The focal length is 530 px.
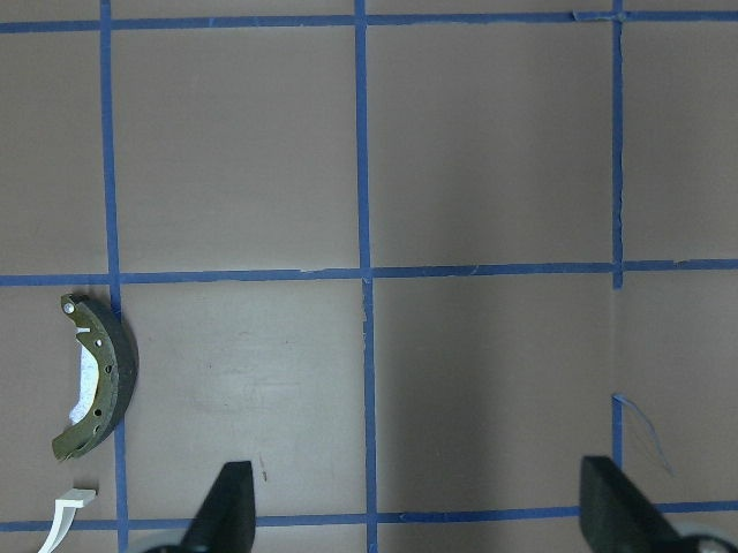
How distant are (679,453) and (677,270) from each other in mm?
180

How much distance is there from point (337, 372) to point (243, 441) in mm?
112

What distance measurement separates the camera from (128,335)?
0.510 metres

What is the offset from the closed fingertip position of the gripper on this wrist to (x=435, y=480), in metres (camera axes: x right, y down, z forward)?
(0.049, 0.140, 0.360)

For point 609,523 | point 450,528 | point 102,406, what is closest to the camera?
point 609,523

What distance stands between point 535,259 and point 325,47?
283 millimetres

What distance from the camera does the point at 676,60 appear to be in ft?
1.669

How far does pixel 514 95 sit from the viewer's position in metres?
0.508

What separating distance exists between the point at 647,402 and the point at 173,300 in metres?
0.469

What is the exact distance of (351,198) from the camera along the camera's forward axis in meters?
0.509

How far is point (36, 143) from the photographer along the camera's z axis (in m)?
0.502

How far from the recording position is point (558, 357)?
20.39 inches

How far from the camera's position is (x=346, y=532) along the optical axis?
1.711ft

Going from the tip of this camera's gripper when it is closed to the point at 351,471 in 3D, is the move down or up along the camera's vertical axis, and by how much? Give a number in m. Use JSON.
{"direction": "down", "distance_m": 0.130}

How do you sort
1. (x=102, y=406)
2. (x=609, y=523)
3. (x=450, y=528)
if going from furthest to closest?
(x=450, y=528) → (x=102, y=406) → (x=609, y=523)

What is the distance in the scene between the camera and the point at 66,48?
0.499 metres

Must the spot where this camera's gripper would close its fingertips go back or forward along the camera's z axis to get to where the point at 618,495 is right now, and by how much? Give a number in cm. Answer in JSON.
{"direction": "back", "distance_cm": 3.8}

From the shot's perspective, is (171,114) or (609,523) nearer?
(609,523)

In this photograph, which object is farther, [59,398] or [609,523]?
[59,398]

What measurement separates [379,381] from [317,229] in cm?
15.8

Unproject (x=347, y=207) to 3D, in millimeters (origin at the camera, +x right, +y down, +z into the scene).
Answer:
(-23, -67, 509)

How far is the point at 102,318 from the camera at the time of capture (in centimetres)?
49.6

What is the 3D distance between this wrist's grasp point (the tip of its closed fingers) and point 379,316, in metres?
0.354

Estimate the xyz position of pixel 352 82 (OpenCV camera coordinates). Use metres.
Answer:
(-0.019, -0.186, 0.505)

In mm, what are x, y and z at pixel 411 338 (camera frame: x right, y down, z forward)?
(38, 57, 515)

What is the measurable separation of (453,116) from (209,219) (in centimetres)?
25.2

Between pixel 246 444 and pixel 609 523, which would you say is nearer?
pixel 609 523
